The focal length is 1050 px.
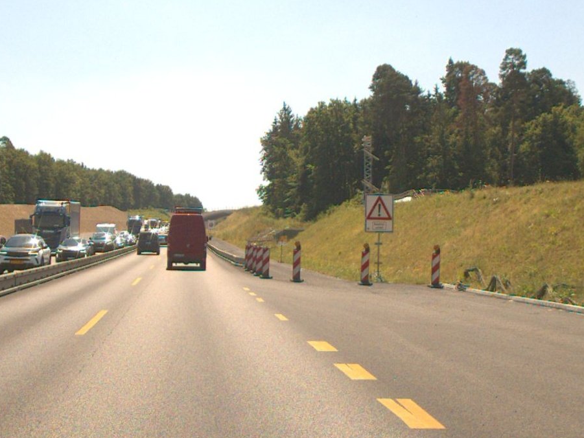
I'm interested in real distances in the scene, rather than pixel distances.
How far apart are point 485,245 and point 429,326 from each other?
2387cm

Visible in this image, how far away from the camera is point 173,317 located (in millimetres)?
20406

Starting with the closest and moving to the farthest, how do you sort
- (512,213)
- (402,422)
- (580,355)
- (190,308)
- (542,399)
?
1. (402,422)
2. (542,399)
3. (580,355)
4. (190,308)
5. (512,213)

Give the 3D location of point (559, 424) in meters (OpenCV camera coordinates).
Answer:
(2.29, 1.69, 9.19)

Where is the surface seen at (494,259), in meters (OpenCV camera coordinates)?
(7.47, 1.43, 39.42)

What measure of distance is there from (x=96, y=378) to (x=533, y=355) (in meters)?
6.46

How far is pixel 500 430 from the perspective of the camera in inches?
346

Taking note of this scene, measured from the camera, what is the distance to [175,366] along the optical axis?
1283cm

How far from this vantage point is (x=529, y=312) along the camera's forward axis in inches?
966

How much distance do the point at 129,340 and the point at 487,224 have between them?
105 ft

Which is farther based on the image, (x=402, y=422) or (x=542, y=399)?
(x=542, y=399)

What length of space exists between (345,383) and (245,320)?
8.91m

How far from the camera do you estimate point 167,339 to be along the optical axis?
15977 mm

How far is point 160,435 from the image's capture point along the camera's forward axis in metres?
8.31

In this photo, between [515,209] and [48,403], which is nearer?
[48,403]

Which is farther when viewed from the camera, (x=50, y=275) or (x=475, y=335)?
(x=50, y=275)

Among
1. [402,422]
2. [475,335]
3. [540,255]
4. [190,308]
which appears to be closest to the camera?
[402,422]

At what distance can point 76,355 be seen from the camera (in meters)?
13.7

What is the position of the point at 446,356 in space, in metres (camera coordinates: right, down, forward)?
(2.12, 1.79, 14.55)

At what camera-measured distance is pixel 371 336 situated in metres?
17.2

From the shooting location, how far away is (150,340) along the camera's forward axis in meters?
15.9

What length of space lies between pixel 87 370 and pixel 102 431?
13.3ft

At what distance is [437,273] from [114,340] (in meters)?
23.8
